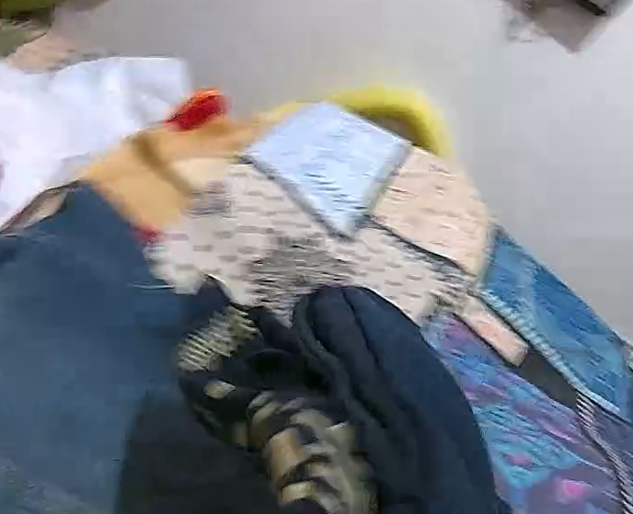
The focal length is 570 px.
What's the distance to the surface at (342, 196) from the camera position? 549mm
So is the surface at (539, 47) further from the camera than 1500mm, would you say? Yes or no? No
Is the surface at (273, 247) nearer than 300mm to the camera or not? Yes or no? No
What's the distance from my viewpoint to the surface at (385, 37)? 1277mm
